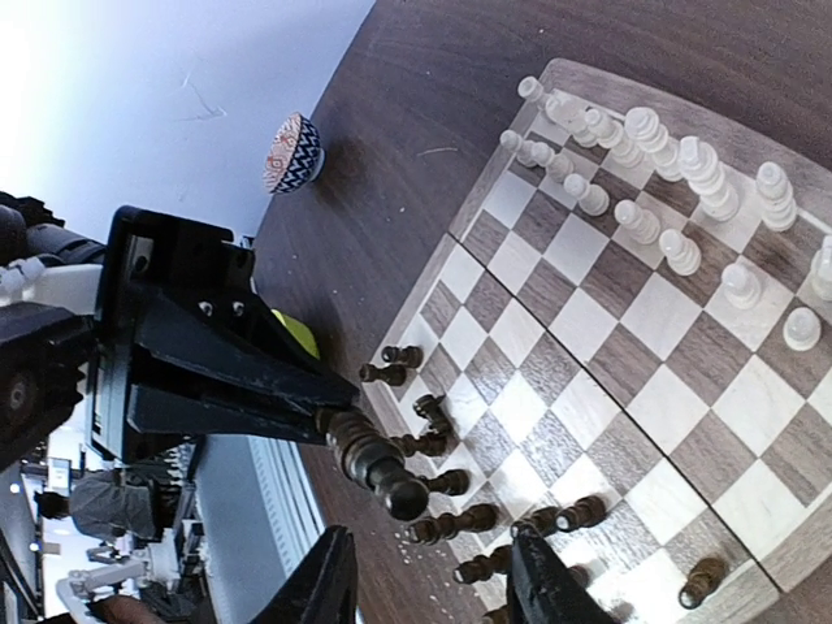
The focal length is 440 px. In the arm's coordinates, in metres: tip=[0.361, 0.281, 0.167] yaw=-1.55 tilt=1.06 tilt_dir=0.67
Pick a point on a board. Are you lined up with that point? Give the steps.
Board: pixel (602, 373)
Spot straight below the gripper: (636, 490)
Offset right in the image ≈ -0.012 m
Offset up in the image ≈ 0.057 m
Image right, in the arm's axes = (cos(yaw), sin(yaw)) = (cos(-1.55), sin(-1.55)) = (0.021, -1.000)
Image up, in the arm's axes = (-sin(yaw), cos(yaw)) = (1.000, 0.021)
Move = offset right × image right + offset up × image up = -0.012 × (0.021, -1.000) + 0.057 × (1.000, 0.021) = (0.057, 0.013) m
Target = tip + move = (0.361, 0.281) + (0.057, 0.013) = (0.418, 0.294) m
Length of the move = √(0.057² + 0.013²) = 0.058 m
Lined up (within 0.02 m)? 0.058 ≥ 0.02, so no
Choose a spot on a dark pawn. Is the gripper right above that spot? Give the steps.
Dark pawn: pixel (481, 519)
Spot straight below the gripper: (636, 490)
Offset right in the image ≈ -0.090 m
Offset up in the image ≈ -0.013 m
Image right, in the arm's axes = (cos(yaw), sin(yaw)) = (cos(-1.55), sin(-1.55)) = (0.021, -1.000)
Image up, in the arm's axes = (-sin(yaw), cos(yaw)) = (1.000, 0.021)
Move = offset right × image right + offset up × image up = -0.090 × (0.021, -1.000) + (-0.013) × (1.000, 0.021) = (-0.015, 0.090) m
Target = tip + move = (0.361, 0.281) + (-0.015, 0.090) = (0.346, 0.371) m
Length of the move = √((-0.015)² + 0.090²) = 0.091 m
Lined up (within 0.02 m)? 0.091 ≥ 0.02, so no
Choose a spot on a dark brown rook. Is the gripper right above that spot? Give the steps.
Dark brown rook: pixel (709, 572)
Spot straight below the gripper: (636, 490)
Offset right in the image ≈ 0.035 m
Offset up in the image ≈ -0.039 m
Image right, in the arm's axes = (cos(yaw), sin(yaw)) = (cos(-1.55), sin(-1.55)) = (0.021, -1.000)
Image up, in the arm's axes = (-sin(yaw), cos(yaw)) = (1.000, 0.021)
Move = offset right × image right + offset up × image up = 0.035 × (0.021, -1.000) + (-0.039) × (1.000, 0.021) = (-0.038, -0.036) m
Target = tip + move = (0.361, 0.281) + (-0.038, -0.036) = (0.323, 0.245) m
Length of the move = √((-0.038)² + (-0.036)²) = 0.052 m
Lined up (within 0.02 m)? 0.052 ≥ 0.02, so no
